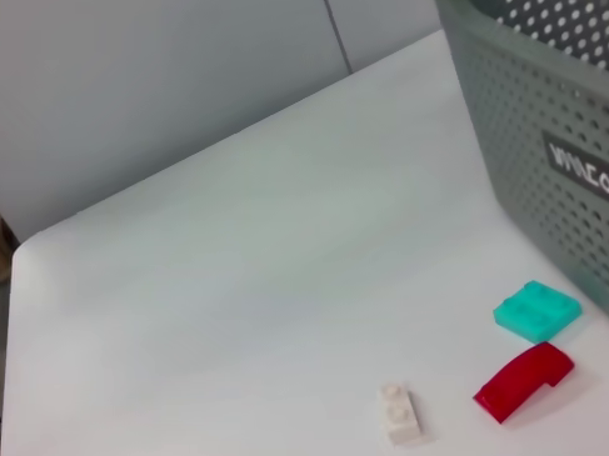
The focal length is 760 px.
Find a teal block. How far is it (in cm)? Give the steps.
Position in the image: (537, 311)
Endpoints: (513, 331), (561, 292)
Span in pixels = √((561 - 513)² + (331 - 292)²) = 62 px
Real span ≈ 3.2 cm
Depth = focal length × real span / span in pixels = 760 × 3.2 / 62 = 39.2 cm
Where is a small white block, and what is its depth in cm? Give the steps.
Position in the image: (400, 425)
Endpoints: (381, 419), (412, 408)
Span in pixels = √((412 - 381)² + (419 - 408)²) = 33 px
Real span ≈ 1.6 cm
Depth = focal length × real span / span in pixels = 760 × 1.6 / 33 = 36.8 cm
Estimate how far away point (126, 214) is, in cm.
70.0
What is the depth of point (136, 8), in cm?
69.7
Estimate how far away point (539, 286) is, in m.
0.409
